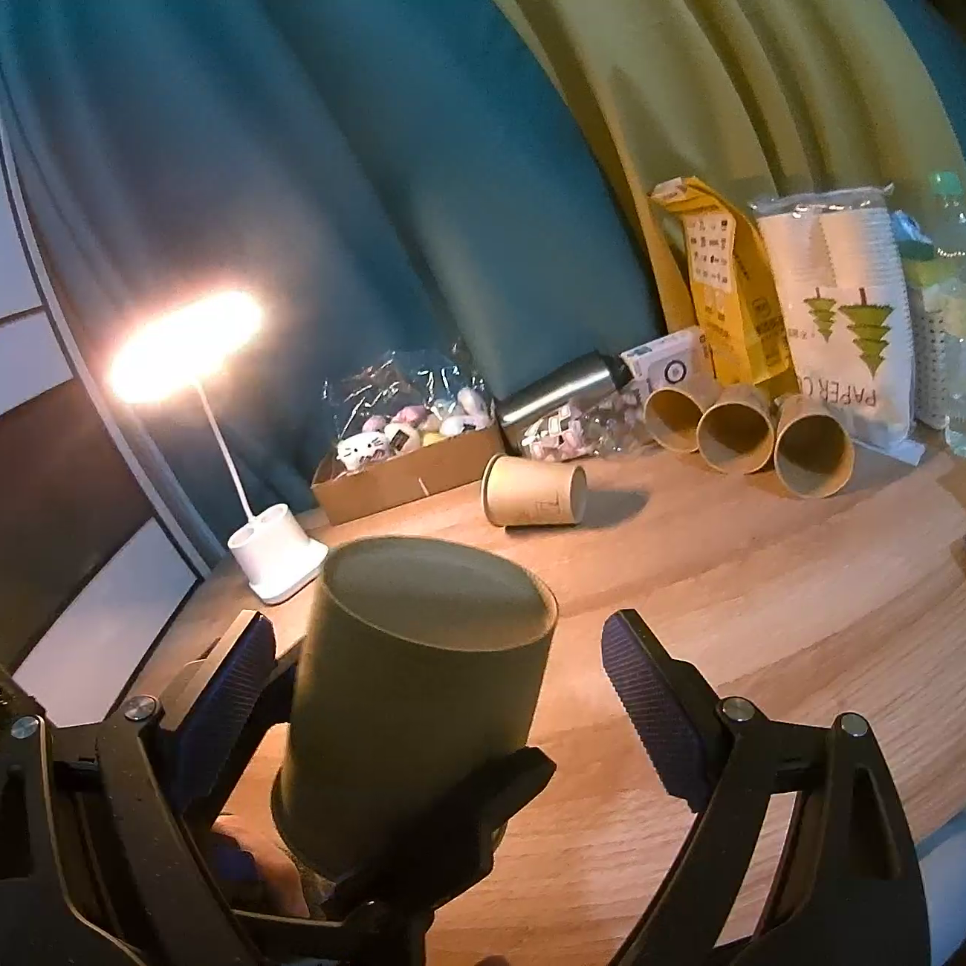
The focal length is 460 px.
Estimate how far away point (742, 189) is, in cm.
40.0
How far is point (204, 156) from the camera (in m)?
0.438
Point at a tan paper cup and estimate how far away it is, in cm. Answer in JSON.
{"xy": [520, 491], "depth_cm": 39.0}
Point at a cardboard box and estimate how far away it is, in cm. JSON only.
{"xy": [458, 461], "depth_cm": 55.6}
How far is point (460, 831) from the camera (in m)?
0.070
